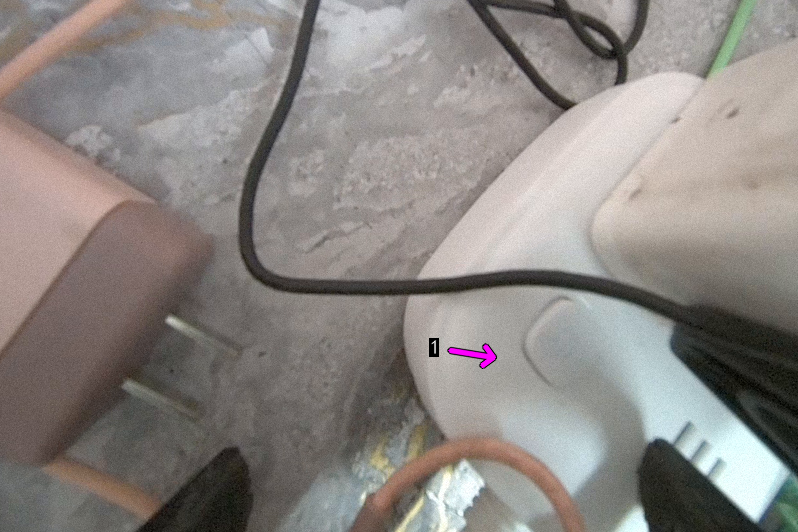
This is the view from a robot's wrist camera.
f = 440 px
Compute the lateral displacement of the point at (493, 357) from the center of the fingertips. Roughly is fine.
0.01 metres to the right.
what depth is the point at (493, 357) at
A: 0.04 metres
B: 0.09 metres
B
